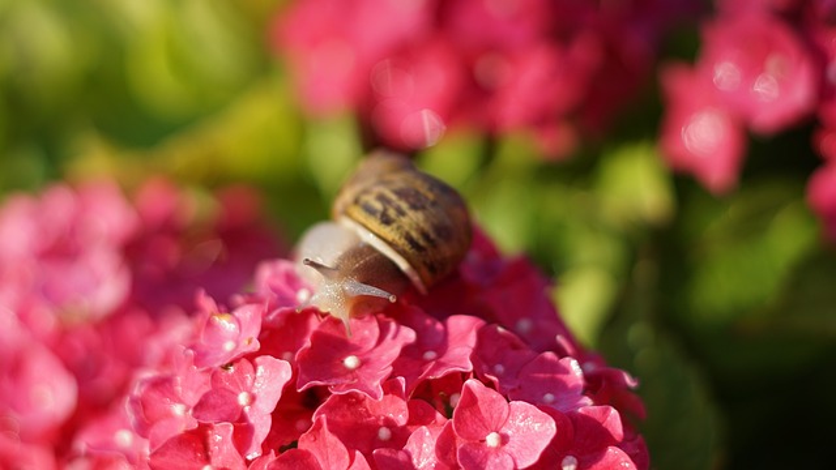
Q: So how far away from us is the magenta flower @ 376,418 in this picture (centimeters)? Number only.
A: 28.0
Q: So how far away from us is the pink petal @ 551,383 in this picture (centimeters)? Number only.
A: 28.6
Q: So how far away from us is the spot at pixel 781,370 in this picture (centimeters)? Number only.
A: 40.9
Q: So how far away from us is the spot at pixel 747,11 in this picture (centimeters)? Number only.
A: 38.8
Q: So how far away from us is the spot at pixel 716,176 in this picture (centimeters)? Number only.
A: 41.0
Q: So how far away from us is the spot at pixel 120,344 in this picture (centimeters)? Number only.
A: 37.3
